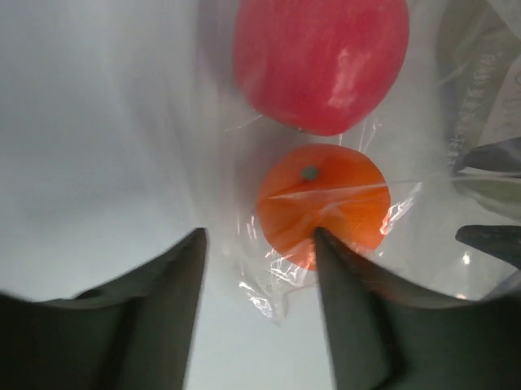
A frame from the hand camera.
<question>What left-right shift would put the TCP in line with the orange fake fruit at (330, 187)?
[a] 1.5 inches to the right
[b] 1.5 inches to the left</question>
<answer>[a] 1.5 inches to the right</answer>
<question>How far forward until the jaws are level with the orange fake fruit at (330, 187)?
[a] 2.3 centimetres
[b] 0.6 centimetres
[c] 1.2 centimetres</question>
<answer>[a] 2.3 centimetres</answer>
